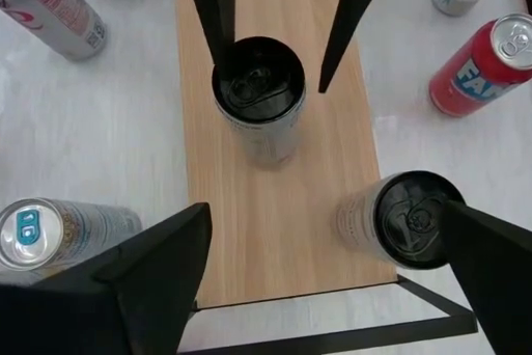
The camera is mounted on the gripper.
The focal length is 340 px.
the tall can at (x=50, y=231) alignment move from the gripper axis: 19.0 centimeters left, 7.3 centimeters down
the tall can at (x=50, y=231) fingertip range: 23.4 centimeters
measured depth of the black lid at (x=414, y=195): 19.1 centimeters
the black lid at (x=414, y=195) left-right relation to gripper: right
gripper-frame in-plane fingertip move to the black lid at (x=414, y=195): 5.6 centimeters right, 2.6 centimeters down
